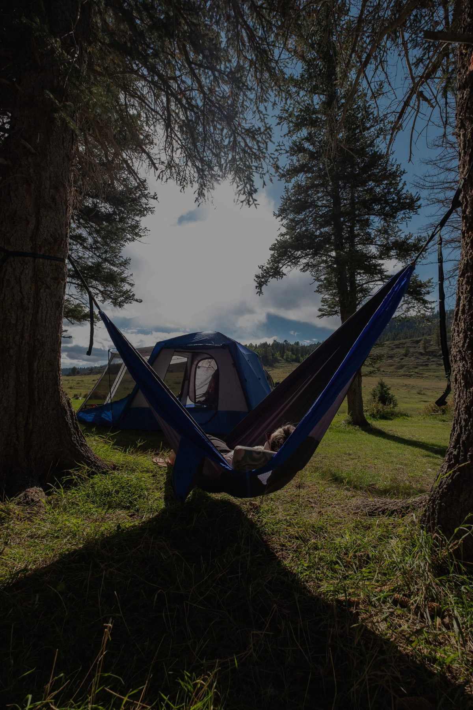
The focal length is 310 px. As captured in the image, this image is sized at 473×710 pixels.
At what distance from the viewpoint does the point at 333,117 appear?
2365 mm

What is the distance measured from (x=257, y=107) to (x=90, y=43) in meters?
1.73

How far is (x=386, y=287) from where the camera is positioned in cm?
194

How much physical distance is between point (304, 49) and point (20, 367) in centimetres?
368

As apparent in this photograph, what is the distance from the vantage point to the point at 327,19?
6.89 feet

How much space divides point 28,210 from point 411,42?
2.88 metres

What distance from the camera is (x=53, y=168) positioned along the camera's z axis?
2.11 m

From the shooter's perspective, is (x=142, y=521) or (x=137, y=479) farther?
(x=137, y=479)

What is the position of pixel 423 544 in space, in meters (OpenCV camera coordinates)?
(0.81, 0.82, 1.33)

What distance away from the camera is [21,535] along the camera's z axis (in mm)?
1530

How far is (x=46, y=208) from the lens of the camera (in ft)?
6.79

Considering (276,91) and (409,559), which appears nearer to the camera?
(409,559)

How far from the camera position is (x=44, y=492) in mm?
1938

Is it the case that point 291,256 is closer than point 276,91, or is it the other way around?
point 276,91

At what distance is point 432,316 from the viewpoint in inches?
232

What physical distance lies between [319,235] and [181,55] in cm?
400

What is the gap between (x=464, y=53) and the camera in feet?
4.64

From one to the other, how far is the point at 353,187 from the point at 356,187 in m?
0.08

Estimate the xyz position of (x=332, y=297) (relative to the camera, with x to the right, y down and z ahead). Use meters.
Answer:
(2.19, -1.32, 7.02)

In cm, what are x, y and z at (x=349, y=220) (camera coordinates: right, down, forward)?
(237, -280, 643)

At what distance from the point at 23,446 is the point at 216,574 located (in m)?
1.48

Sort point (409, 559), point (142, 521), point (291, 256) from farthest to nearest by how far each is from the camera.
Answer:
point (291, 256) > point (142, 521) > point (409, 559)

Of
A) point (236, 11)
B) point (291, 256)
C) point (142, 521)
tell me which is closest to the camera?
point (142, 521)
